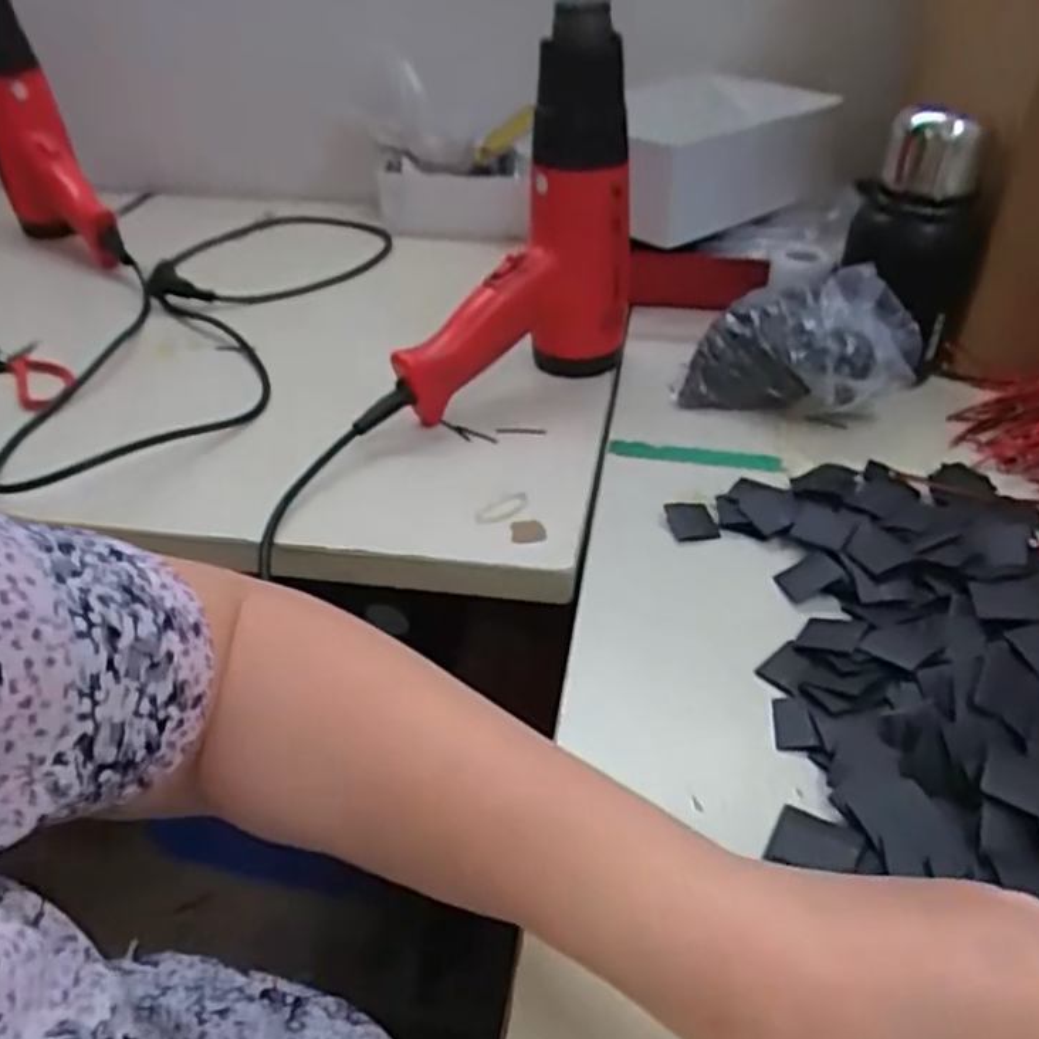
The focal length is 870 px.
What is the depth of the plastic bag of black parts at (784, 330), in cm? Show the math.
Opposite edges: (675, 390), (919, 328)
Actual size ≈ 17.7 cm
Size in pixels = √((919 - 675)² + (390 - 328)²) = 252 px
Distance from the camera = focal length · actual size / size in pixels = 870 · 17.7 / 252 = 61.1 cm
